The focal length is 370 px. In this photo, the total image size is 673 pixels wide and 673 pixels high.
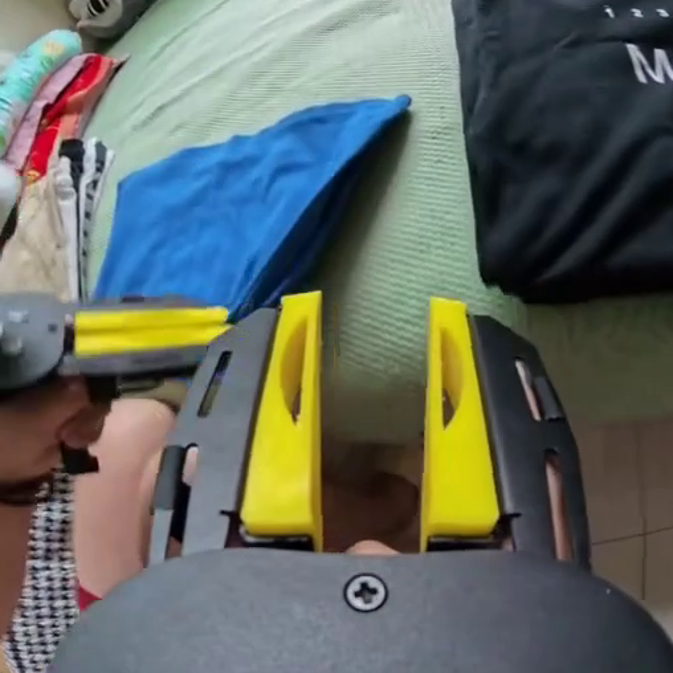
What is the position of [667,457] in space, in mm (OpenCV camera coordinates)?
(644, 256, 525)

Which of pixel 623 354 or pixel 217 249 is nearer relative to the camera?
pixel 623 354

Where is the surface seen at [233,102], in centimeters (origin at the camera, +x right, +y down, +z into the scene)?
(-16.9, -35.8, 49.7)

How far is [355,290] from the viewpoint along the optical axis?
0.327 metres

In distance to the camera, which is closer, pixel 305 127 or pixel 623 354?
pixel 623 354

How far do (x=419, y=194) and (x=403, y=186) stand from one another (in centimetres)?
2.0

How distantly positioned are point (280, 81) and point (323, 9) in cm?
18.6

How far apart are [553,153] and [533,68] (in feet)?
0.289

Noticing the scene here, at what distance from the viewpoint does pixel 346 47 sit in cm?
42.5

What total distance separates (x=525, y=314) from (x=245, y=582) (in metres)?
0.263

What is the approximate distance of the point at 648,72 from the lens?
0.180 meters

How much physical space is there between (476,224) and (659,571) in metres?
0.814

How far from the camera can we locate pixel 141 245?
1.610 feet

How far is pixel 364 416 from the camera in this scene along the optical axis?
1.154 ft

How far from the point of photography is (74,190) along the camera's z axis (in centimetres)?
55.2

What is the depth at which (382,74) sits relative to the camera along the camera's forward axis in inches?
14.76

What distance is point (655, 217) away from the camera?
6.65 inches

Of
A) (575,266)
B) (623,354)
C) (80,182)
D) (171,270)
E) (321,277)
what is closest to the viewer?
(575,266)

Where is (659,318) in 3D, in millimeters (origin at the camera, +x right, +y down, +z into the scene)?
(242, -10, 211)

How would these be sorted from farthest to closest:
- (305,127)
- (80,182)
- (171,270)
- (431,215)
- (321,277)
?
1. (80,182)
2. (171,270)
3. (305,127)
4. (321,277)
5. (431,215)

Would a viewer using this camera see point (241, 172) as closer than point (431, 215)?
No

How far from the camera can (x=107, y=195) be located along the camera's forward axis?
1.968ft

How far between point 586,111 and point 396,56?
27.8 centimetres
